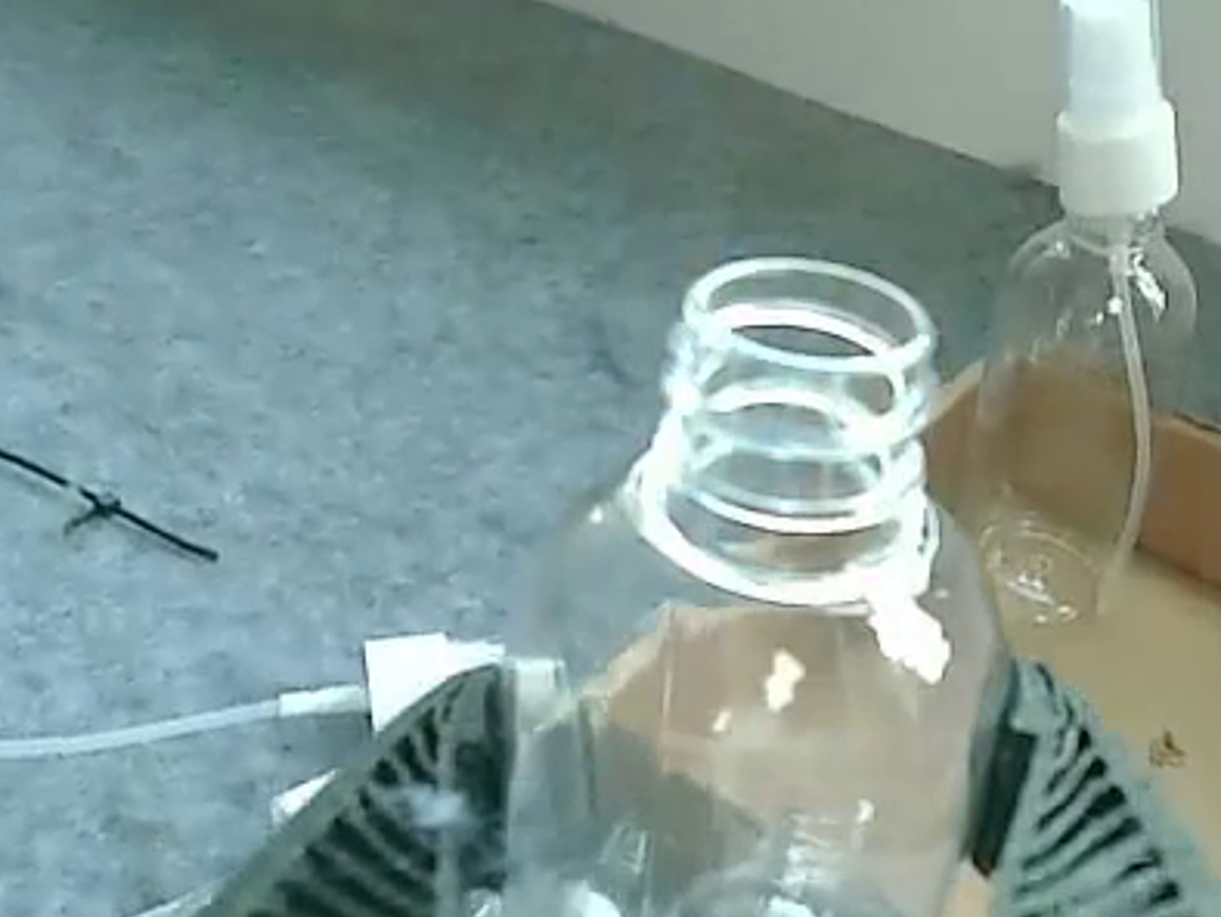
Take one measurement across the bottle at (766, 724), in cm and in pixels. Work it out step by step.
Actual size ≈ 3.7 cm
Opposite edges: (517, 710), (972, 737)
Size in pixels = √((972 - 517)² + (737 - 710)²) = 456 px
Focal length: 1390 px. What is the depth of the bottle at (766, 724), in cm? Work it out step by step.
Depth = focal length × actual size / size in pixels = 1390 × 3.7 / 456 = 11.3 cm
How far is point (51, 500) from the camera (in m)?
0.345
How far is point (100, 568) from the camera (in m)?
0.327
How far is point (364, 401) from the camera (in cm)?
38.4
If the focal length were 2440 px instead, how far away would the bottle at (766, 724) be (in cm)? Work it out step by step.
Depth = focal length × actual size / size in pixels = 2440 × 3.7 / 456 = 19.8 cm
